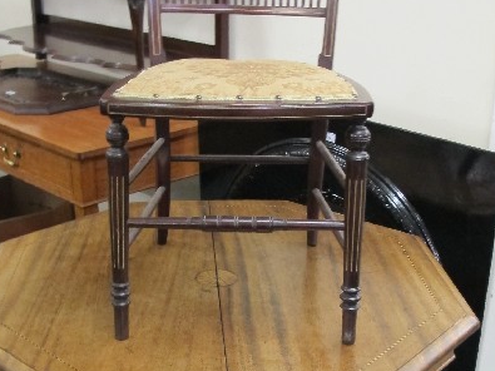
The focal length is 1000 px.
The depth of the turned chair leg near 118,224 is 152.5cm.
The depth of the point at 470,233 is 206.2cm.
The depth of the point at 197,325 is 160.4cm.
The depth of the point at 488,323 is 216.5cm.
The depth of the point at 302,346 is 155.0cm.
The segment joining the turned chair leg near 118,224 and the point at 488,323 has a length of 98.7cm.
